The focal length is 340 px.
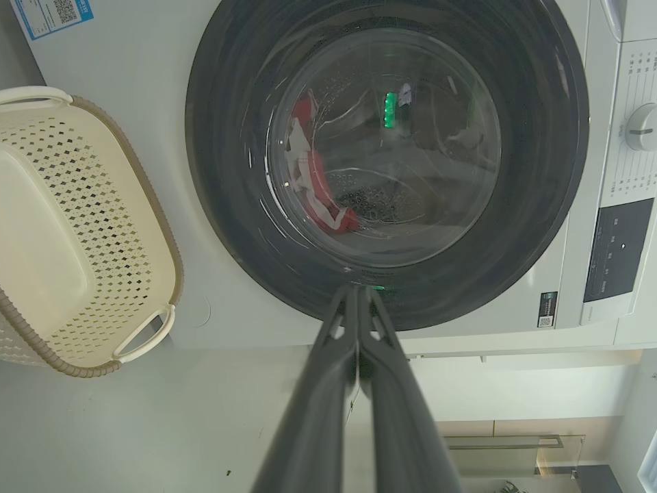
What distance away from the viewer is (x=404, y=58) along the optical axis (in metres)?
0.398

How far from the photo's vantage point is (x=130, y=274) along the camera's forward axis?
492 mm

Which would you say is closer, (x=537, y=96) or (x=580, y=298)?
(x=537, y=96)

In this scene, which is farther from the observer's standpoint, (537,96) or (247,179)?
(247,179)

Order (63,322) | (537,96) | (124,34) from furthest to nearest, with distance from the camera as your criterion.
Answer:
(63,322) → (124,34) → (537,96)

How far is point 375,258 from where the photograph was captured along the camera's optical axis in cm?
49.0

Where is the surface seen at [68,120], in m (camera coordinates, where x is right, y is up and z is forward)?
(-0.284, 0.138, 0.388)

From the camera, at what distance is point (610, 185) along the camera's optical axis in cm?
34.1

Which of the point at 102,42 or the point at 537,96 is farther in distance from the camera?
the point at 102,42

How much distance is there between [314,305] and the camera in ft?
1.590

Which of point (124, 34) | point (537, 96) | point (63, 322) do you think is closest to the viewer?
point (537, 96)

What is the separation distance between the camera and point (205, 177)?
42.7 cm

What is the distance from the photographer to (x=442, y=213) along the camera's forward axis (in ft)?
1.511

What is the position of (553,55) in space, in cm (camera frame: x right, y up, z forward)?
(20.5, 17.6, 28.7)

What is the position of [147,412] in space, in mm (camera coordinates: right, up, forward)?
(-328, -302, 616)

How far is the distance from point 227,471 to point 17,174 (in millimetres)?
752

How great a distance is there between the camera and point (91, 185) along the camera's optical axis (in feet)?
1.450

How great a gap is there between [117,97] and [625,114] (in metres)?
0.570

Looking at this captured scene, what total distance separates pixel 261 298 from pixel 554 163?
43.1cm

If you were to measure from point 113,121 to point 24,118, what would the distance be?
8.1 cm

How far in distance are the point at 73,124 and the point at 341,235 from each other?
34.7cm

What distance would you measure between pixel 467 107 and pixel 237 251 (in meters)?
0.348

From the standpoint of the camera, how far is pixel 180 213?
0.481 meters
